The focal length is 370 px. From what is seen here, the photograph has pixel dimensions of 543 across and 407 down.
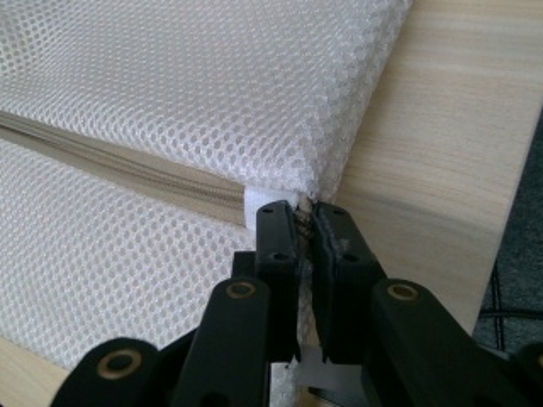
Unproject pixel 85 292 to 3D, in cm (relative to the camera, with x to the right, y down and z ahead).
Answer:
(-6.9, 3.3, 13.4)

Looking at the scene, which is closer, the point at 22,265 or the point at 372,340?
the point at 372,340

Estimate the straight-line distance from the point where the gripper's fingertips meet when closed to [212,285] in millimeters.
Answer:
31

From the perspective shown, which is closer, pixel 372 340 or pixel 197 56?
pixel 372 340

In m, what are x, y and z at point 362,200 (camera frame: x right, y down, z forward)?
(0.032, -0.001, 0.131)

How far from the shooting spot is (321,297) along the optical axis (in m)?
0.084

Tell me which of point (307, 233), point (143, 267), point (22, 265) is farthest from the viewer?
point (22, 265)

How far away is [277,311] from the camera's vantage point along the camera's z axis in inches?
3.00

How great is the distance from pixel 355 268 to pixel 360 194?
6.3 centimetres

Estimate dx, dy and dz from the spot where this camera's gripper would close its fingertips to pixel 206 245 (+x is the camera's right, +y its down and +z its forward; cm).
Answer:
(-2.7, 0.5, 0.6)

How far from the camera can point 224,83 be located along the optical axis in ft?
0.418

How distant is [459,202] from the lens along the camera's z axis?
0.121m

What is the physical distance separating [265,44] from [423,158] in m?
0.068

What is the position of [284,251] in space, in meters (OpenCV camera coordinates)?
(0.003, 0.010, 0.078)

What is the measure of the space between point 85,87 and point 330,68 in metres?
0.109

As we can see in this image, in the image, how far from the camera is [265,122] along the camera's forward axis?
0.352ft

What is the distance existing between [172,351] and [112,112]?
4.29 inches

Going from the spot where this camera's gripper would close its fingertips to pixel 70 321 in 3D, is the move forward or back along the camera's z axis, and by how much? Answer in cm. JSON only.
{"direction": "forward", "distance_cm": 2.1}

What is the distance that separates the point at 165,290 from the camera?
12.0 cm

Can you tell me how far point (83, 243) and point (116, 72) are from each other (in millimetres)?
74

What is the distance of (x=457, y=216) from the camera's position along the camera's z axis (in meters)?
0.120

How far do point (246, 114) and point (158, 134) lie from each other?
0.032 meters

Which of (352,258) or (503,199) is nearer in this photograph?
(352,258)

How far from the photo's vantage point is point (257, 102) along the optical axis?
0.378ft

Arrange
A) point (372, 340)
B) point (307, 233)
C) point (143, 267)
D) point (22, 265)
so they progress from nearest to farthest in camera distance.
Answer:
point (372, 340)
point (307, 233)
point (143, 267)
point (22, 265)

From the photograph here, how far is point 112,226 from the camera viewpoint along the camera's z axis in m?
0.137

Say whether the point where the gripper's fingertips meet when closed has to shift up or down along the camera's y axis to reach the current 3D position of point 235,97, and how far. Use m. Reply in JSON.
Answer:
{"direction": "up", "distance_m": 0.043}
